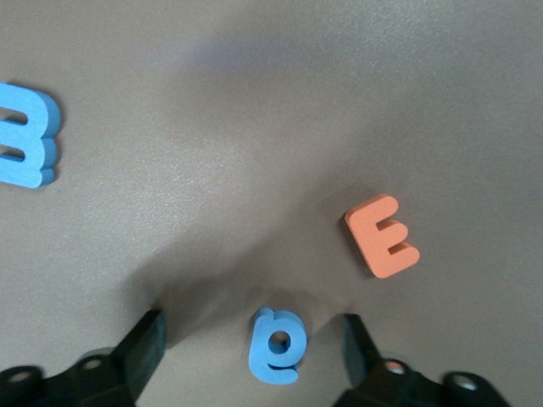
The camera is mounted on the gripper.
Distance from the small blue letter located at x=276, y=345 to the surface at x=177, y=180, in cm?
8.6
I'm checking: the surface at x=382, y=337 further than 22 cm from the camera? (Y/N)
N
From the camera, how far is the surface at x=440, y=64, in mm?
126
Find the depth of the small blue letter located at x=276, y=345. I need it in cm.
14.9
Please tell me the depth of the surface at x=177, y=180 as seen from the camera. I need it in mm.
134
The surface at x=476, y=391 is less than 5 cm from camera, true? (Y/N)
N
